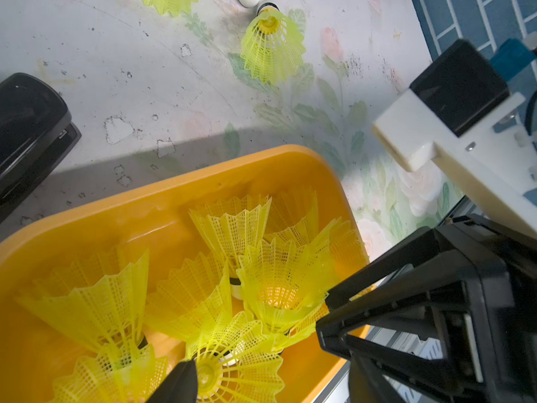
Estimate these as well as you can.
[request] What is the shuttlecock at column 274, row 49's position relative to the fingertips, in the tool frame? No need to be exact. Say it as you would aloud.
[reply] right one millimetre, up one hundred twelve millimetres, forward two hundred eighty-three millimetres
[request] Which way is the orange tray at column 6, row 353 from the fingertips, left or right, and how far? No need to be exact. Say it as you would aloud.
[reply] left one hundred twenty-nine millimetres
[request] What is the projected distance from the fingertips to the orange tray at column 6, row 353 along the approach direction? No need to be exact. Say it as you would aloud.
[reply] twenty-one millimetres
